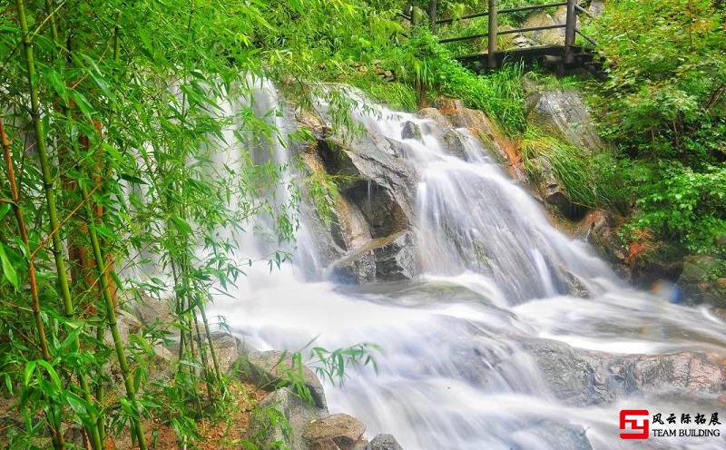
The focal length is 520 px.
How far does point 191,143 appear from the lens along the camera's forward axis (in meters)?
2.08

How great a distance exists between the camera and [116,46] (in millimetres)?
1604

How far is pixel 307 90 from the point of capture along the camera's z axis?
415 centimetres

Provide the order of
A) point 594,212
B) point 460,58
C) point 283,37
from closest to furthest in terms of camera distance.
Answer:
point 283,37 → point 594,212 → point 460,58

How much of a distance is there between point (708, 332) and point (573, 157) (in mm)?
3844

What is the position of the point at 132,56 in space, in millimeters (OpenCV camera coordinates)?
(-814, -595, 1841)

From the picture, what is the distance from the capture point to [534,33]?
48.4 ft

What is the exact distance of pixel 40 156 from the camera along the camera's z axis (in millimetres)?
1227

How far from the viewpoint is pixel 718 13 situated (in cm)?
720

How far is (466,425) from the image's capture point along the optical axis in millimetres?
3648

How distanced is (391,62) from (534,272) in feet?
14.3

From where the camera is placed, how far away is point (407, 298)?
5.56 meters

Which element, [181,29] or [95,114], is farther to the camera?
[181,29]

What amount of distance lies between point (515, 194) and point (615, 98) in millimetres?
2613

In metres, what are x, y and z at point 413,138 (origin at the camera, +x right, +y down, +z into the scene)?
(0.81, -1.39, 8.38)

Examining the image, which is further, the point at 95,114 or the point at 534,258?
the point at 534,258

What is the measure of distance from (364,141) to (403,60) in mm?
2959

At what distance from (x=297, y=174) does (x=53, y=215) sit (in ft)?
18.1

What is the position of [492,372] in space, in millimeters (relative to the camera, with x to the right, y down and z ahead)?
(1036, 1181, 4168)

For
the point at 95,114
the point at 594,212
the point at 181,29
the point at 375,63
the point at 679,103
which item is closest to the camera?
the point at 95,114

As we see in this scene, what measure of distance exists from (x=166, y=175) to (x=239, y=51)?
864mm

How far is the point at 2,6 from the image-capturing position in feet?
4.69

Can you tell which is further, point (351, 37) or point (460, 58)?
point (460, 58)
